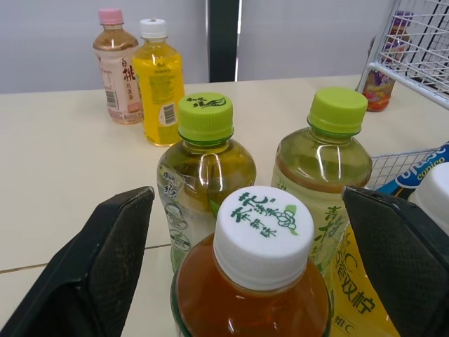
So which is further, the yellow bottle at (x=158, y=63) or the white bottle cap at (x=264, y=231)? yellow bottle
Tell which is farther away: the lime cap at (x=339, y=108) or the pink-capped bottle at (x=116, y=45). pink-capped bottle
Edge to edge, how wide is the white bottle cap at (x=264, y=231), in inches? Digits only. 1.0
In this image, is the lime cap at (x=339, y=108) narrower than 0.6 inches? No
